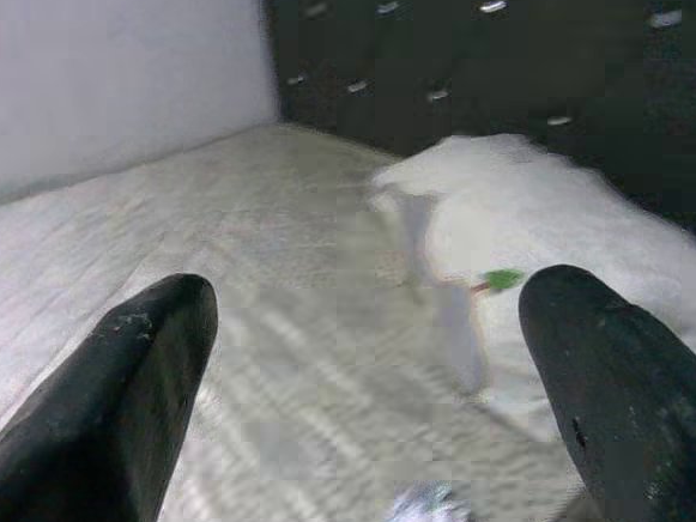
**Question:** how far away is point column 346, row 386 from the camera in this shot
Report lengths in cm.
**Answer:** 58.9 centimetres

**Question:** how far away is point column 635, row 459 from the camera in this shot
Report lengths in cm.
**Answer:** 6.7 centimetres

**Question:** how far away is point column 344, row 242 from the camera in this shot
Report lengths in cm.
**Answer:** 88.9 centimetres

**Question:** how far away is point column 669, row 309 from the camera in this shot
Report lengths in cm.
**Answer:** 50.3 centimetres

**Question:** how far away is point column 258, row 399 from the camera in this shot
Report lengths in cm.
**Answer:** 58.1 centimetres

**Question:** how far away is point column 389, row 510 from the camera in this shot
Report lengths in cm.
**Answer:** 44.9 centimetres

